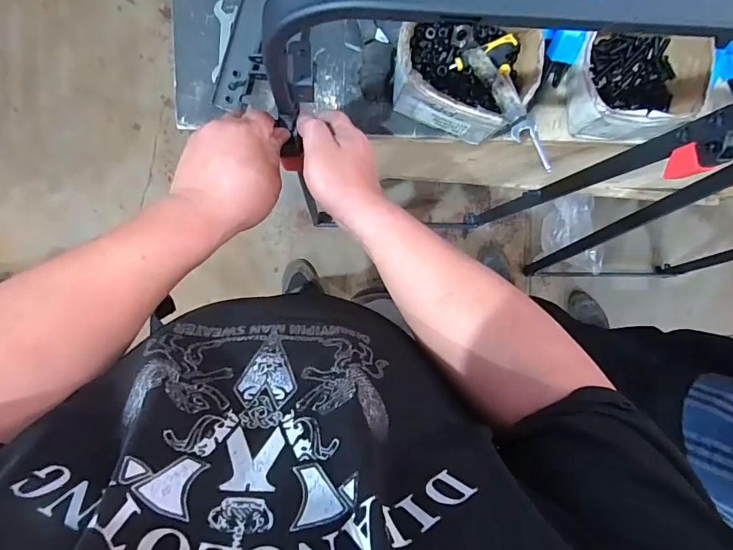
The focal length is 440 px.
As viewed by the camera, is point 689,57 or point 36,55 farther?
point 36,55

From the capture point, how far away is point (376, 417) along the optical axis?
0.911ft

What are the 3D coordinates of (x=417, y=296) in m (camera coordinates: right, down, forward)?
(0.043, 0.019, 0.379)

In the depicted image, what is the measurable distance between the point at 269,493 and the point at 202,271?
3.682 ft

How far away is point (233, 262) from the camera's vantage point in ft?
4.28

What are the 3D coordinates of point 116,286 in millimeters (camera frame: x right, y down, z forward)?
(-181, 9, 323)

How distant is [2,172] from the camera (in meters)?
1.25

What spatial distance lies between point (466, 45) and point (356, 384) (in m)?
0.46

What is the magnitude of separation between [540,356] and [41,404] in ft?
1.12

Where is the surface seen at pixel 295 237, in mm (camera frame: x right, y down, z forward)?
(-218, -113, 1358)

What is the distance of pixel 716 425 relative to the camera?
2.019 feet

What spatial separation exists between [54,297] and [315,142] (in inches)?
9.34

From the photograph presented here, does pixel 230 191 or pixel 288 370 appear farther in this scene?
pixel 230 191

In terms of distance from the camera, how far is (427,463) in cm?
24.2

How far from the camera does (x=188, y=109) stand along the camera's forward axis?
56.2 cm

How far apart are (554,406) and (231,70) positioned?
523mm

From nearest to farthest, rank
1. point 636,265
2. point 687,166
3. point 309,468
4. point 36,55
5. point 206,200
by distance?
point 309,468 → point 206,200 → point 687,166 → point 36,55 → point 636,265

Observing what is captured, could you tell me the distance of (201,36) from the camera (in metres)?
0.55

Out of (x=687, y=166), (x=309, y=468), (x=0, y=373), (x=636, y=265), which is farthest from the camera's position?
(x=636, y=265)

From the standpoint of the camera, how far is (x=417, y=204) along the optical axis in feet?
4.66

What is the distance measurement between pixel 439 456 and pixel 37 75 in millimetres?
1557

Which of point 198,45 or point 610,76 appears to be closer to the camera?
point 198,45

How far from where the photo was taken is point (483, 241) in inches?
56.86
